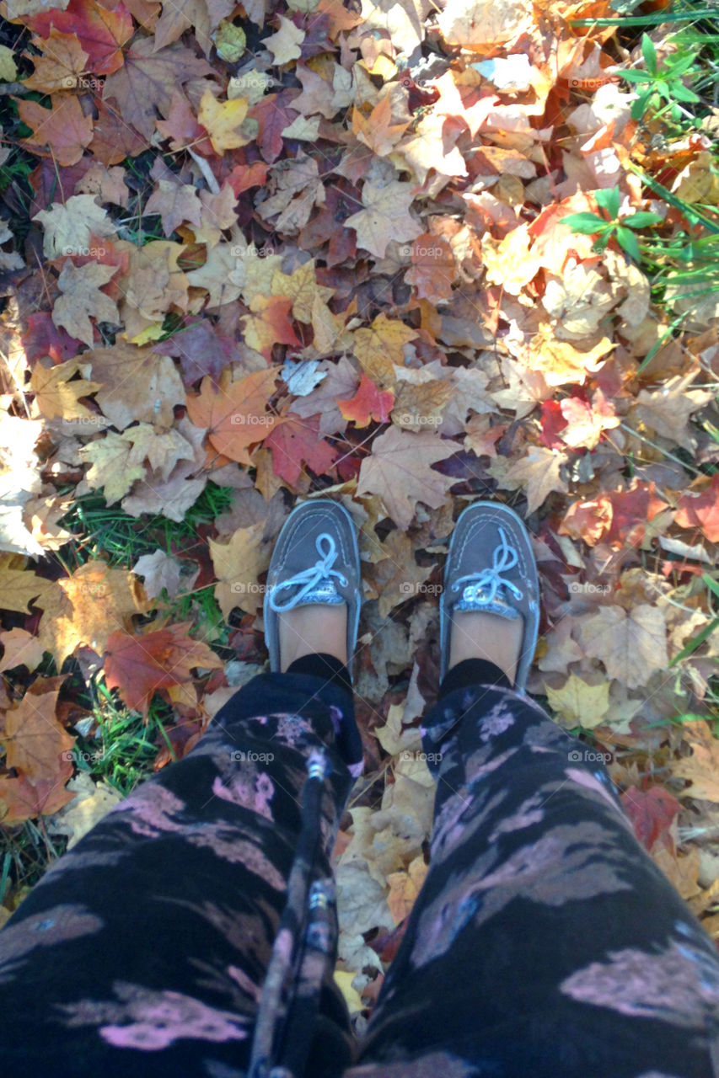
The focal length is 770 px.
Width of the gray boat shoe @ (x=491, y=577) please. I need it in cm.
11.1
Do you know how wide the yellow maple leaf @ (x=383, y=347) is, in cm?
7.9
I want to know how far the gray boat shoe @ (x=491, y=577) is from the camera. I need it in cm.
93.0
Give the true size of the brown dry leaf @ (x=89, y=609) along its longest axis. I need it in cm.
13.8
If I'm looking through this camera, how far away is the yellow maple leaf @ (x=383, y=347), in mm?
932
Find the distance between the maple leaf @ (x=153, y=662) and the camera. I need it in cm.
92.6
